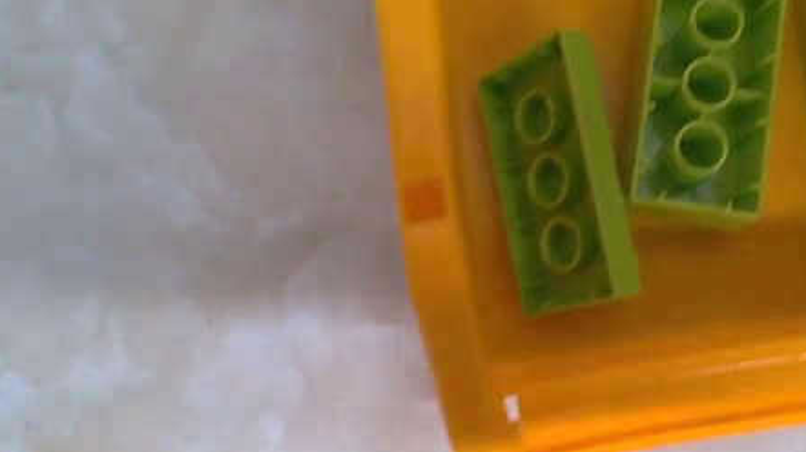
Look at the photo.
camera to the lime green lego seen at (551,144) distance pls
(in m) 0.176 meters.
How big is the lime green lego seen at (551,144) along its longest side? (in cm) 6.3 centimeters.
